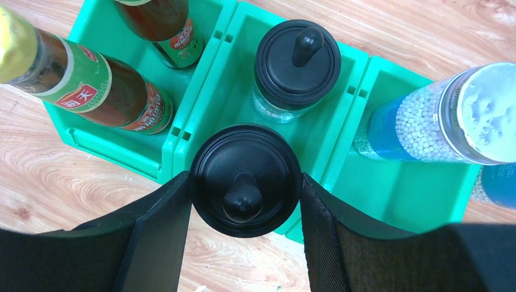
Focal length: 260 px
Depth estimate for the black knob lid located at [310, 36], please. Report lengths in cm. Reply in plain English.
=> From the lens, the black knob lid located at [310, 36] is about 14.4 cm away.
